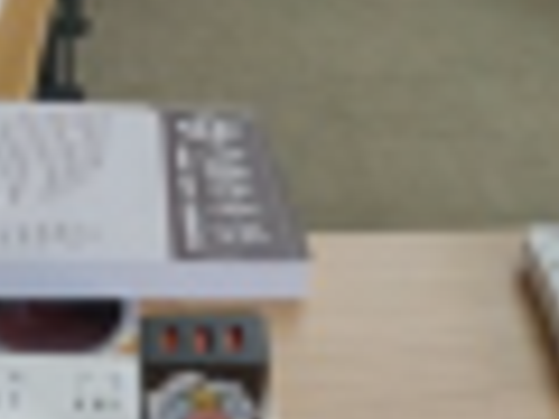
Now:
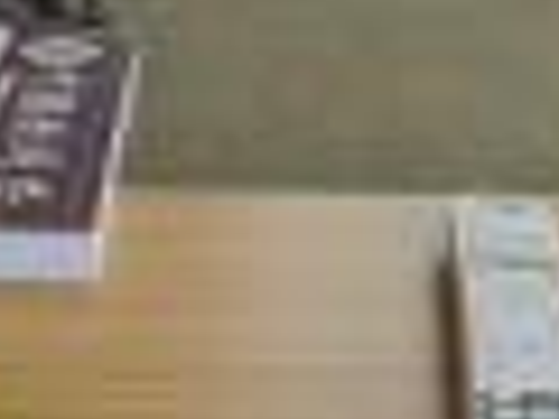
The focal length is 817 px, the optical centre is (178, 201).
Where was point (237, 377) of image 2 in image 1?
[420, 352]
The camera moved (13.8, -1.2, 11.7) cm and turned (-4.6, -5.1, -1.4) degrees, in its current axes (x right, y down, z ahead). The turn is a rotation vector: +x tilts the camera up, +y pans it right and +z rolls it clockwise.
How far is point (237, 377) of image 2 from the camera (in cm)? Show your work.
Same point in image 1: (420, 352)
Lens distortion: too large to triangulate
Estimated depth: about 27.7 cm
